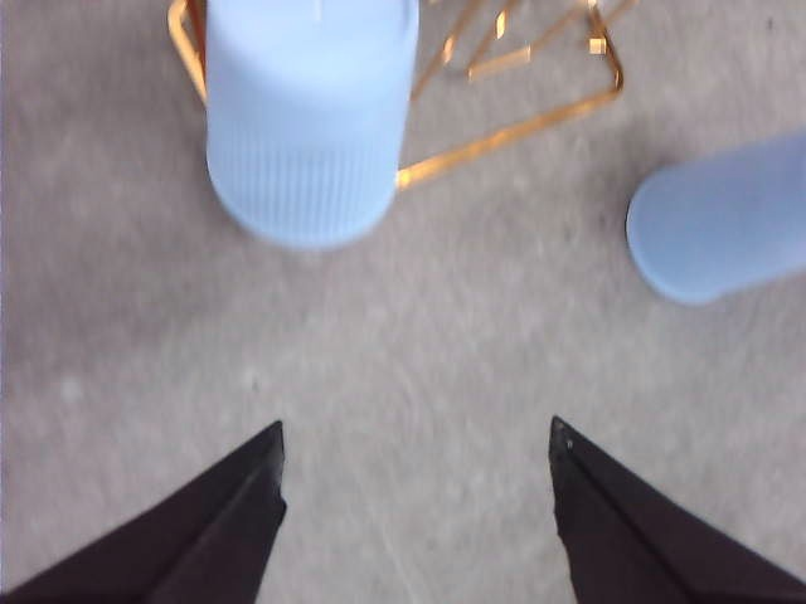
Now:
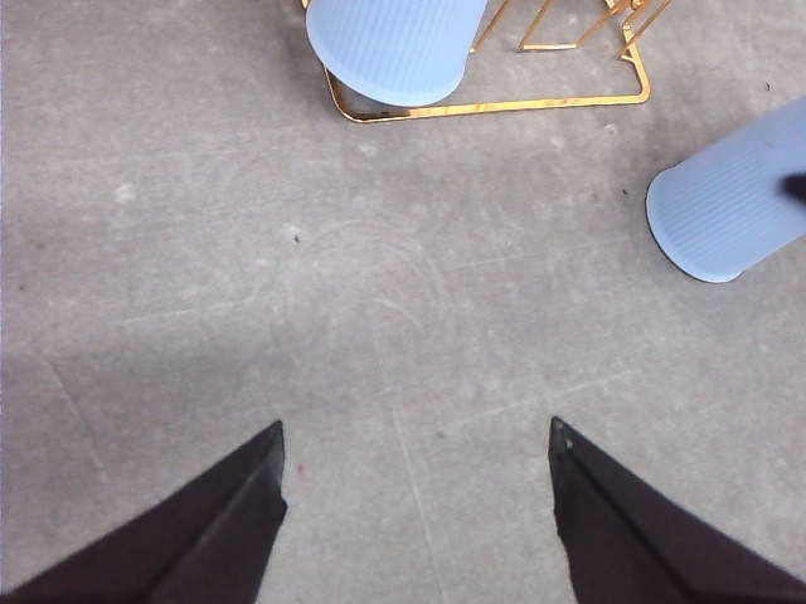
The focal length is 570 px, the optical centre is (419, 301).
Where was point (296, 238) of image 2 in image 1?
[254, 384]
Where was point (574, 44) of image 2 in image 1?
[532, 46]
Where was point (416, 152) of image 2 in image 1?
[364, 245]
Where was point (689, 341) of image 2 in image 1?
[679, 375]
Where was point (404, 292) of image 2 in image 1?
[376, 409]
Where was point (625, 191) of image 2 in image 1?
[601, 219]
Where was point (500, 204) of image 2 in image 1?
[464, 278]
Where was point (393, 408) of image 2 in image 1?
[383, 532]
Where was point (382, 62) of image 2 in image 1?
[296, 220]
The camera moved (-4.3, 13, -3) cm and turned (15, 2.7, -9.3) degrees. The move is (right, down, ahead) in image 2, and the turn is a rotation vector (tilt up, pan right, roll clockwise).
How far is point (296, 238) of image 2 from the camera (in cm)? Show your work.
Match in image 1: (254, 384)
Lens distortion: small
Corrected for the turn = (254, 384) rotated by (-15, -2.7, 9.3) degrees = (186, 515)
Shift in y = 515 - 238 = 277 px
Pixels from centre = 515 - 301 = 214 px
Depth = (focal length × move down - pixels from centre × move ahead) / shift = (570 × 13 - 214 × (-3)) / 277 = (7410 - (-642)) / 277 = 8052 / 277 = 29.1 cm
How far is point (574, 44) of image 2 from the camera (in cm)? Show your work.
Match in image 1: (532, 46)
Lens distortion: small
Corrected for the turn = (532, 46) rotated by (-15, -2.7, 9.3) degrees = (522, 228)
Shift in y = 228 - 44 = 184 px
Pixels from centre = 228 - 301 = -73 px
Depth = (focal length × move down - pixels from centre × move ahead) / shift = (570 × 13 - (-73) × (-3)) / 184 = (7410 - 219) / 184 = 7191 / 184 = 39.1 cm
